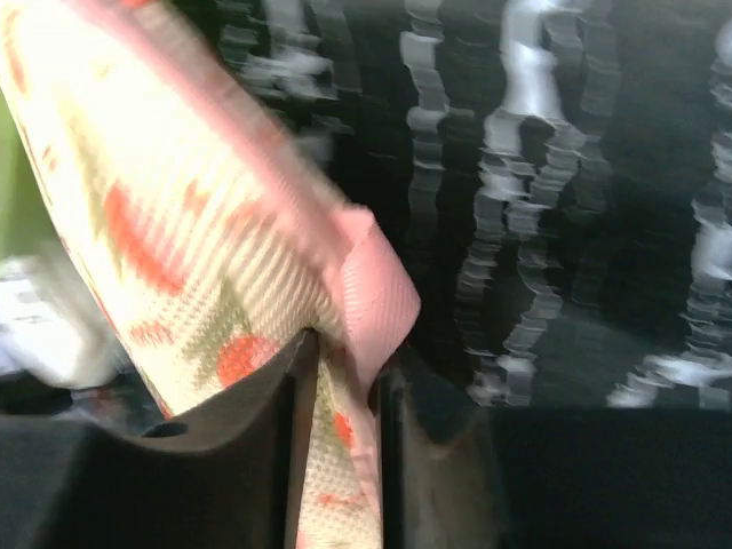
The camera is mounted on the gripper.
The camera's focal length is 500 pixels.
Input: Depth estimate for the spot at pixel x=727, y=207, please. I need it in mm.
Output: I'd say 129 millimeters.
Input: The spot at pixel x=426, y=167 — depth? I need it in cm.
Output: I'd estimate 18.1 centimeters.
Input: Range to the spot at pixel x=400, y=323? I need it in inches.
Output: About 5.0 inches.
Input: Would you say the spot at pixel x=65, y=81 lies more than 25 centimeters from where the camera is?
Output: No
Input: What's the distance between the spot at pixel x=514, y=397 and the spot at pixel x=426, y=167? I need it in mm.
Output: 96 millimeters
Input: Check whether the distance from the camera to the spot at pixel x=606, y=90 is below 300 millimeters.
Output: Yes
